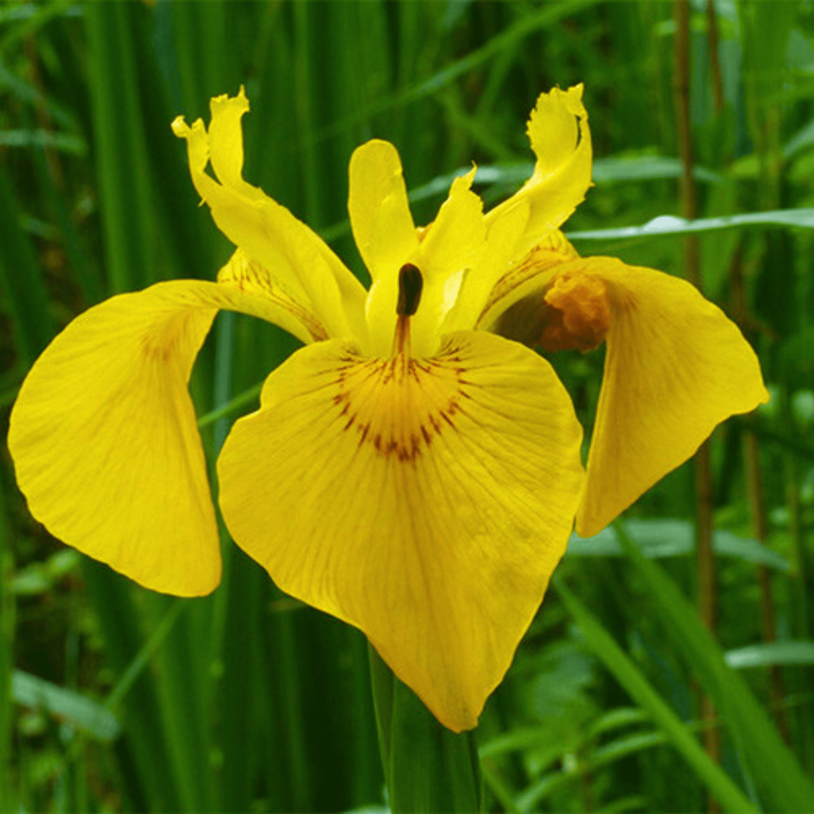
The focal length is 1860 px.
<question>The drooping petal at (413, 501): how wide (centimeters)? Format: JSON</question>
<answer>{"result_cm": 3.8}</answer>
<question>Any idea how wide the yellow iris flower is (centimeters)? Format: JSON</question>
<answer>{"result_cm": 8.6}</answer>
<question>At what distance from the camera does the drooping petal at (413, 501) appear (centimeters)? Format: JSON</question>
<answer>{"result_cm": 19.6}</answer>
